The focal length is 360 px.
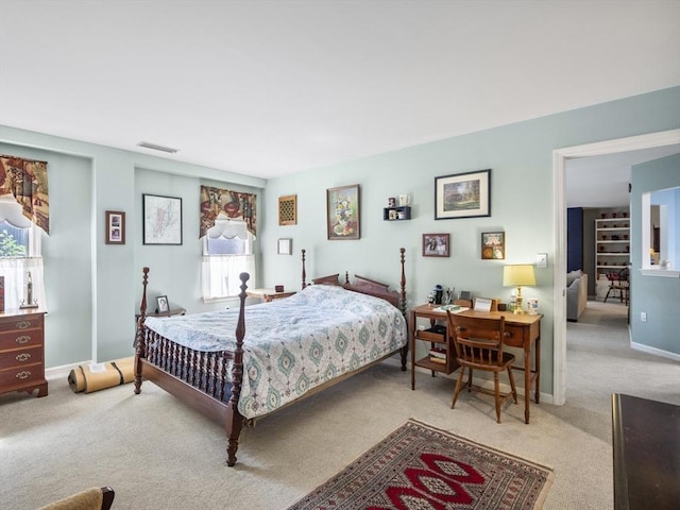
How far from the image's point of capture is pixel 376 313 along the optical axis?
3828 millimetres

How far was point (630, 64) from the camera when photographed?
95.1 inches

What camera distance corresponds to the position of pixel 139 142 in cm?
407

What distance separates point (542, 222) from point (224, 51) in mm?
2990

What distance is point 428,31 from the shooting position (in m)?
2.05

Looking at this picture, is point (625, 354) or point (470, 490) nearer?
point (470, 490)

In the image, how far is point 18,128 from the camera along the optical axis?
11.7ft

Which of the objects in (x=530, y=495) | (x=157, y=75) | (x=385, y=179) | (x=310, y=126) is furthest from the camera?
(x=385, y=179)

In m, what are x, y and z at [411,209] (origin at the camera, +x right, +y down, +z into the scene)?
(0.85, -0.53, 4.24)

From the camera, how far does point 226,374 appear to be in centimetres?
253

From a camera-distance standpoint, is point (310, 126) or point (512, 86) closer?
point (512, 86)

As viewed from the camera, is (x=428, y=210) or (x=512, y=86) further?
(x=428, y=210)

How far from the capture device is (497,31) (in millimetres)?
2041

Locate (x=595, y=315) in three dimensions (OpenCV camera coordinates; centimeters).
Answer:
(526, 124, 739)

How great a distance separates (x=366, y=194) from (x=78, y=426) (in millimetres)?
3701

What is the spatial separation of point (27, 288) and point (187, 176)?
2316 mm

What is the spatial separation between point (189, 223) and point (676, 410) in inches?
209

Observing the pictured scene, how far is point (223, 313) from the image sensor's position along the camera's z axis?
151 inches

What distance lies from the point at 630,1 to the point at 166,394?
4.40m

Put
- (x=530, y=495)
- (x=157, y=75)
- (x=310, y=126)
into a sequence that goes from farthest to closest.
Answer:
(x=310, y=126)
(x=157, y=75)
(x=530, y=495)

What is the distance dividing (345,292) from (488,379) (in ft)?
5.92

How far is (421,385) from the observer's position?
3.74 m

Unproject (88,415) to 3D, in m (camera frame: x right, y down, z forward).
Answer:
(-2.11, 1.35, 3.02)
